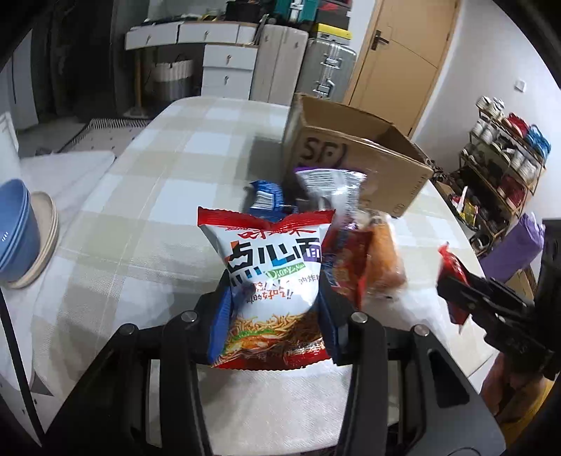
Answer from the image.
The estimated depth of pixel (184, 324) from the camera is 6.8 cm.
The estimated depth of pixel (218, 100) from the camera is 57.6 cm.
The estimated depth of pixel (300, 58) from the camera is 127.5 cm.
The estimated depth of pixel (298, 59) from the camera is 128.0 cm.
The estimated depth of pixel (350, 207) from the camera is 25.2 cm.
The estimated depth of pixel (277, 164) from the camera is 37.9 cm.
